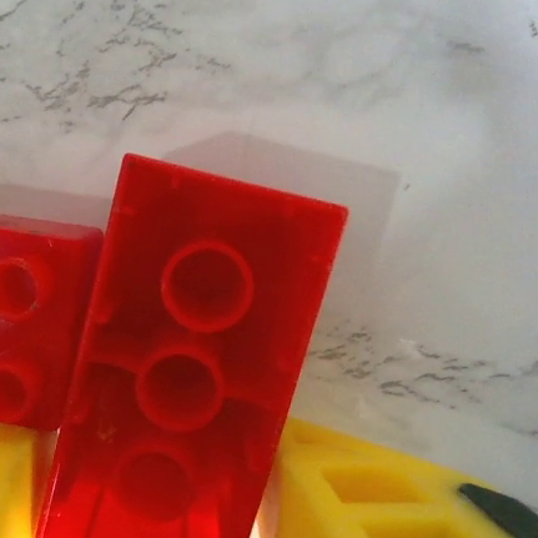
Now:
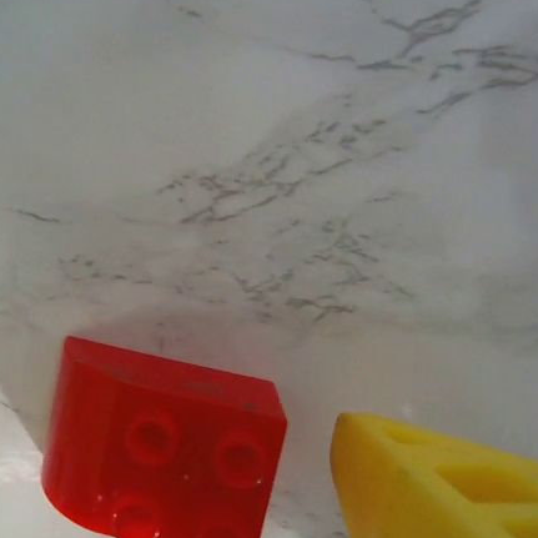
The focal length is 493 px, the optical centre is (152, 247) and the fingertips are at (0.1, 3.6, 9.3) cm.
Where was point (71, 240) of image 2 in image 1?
out of view
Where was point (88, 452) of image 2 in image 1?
out of view
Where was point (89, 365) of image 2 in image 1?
out of view
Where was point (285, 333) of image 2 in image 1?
[94, 141]
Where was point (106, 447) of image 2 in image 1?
out of view
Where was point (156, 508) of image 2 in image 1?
out of view
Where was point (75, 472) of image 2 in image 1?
out of view
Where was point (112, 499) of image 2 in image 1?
out of view
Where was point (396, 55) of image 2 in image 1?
out of view
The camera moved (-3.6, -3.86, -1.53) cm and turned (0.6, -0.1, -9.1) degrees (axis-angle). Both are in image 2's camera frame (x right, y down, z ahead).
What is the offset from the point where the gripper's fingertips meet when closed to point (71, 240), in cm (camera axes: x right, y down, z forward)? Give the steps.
Match in image 1: out of view, so can't triangulate
Depth: about 10.9 cm
Right of the camera = (x - centre x) * depth / focal length = (71 - 152) * 10.9 / 493 = -1.8 cm
Down from the camera = (y - centre y) * depth / focal length = (240 - 247) * 10.9 / 493 = -0.2 cm
From the fingertips = (right, down, depth) - fingertips = (-1.8, -0.2, 10.9) - (0.1, 3.6, 9.3) = (-1.9, -3.8, 1.6) cm
Between the fingers? no
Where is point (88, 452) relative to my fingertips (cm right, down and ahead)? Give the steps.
Match in image 1: out of view, so can't triangulate
Depth: about 9.6 cm
Right of the camera = (x - centre x) * depth / focal length = (88 - 152) * 9.6 / 493 = -1.2 cm
Down from the camera = (y - centre y) * depth / focal length = (452 - 247) * 9.6 / 493 = 4.0 cm
From the fingertips = (right, down, depth) - fingertips = (-1.2, 4.0, 9.6) - (0.1, 3.6, 9.3) = (-1.3, 0.4, 0.3) cm
Between the fingers? yes
